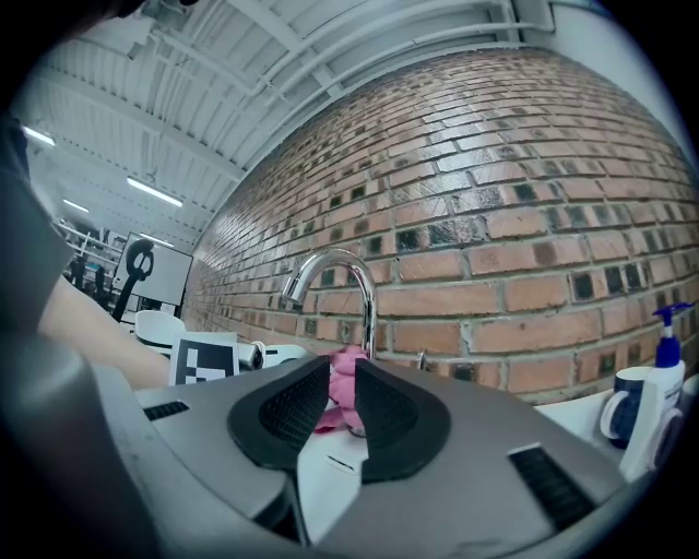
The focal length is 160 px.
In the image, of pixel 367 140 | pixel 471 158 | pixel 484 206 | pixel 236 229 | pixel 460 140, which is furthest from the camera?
pixel 236 229

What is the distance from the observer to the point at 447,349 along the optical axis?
0.225m

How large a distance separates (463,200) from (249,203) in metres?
1.281

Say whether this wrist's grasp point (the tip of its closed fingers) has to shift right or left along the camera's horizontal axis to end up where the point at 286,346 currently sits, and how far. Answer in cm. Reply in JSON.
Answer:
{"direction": "left", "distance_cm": 6.9}

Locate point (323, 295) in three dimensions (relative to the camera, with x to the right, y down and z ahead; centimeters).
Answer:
(-5.2, 4.6, 40.0)

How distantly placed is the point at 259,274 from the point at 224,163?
234.8cm

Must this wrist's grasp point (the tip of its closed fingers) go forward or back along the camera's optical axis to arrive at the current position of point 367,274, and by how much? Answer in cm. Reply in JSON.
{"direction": "forward", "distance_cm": 12.3}

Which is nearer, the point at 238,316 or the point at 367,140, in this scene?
the point at 367,140

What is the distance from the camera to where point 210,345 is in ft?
0.398

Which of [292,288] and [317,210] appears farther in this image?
[317,210]

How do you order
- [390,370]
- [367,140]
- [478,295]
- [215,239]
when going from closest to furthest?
[390,370] < [478,295] < [367,140] < [215,239]

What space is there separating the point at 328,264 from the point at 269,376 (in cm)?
13.3

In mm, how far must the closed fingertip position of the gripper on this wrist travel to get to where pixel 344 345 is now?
242

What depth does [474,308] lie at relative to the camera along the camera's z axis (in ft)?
0.717

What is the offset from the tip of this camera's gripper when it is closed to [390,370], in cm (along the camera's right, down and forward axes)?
(3.3, 0.0, -2.3)

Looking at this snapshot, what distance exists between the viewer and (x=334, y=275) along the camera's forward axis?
0.397 metres

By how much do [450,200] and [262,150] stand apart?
244.3 centimetres

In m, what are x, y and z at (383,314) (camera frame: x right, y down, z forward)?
(0.074, 0.073, 0.302)

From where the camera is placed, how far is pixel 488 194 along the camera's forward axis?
0.237 m

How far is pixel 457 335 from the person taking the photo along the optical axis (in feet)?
0.731

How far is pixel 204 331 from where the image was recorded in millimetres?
968

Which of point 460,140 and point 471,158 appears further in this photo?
point 460,140

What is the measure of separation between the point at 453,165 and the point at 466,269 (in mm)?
248

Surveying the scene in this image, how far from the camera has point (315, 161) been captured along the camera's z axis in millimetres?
651

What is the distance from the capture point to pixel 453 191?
0.281 metres

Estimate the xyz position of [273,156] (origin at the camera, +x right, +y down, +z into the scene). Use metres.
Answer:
(-0.608, -1.025, 1.157)

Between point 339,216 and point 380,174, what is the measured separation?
0.548 feet
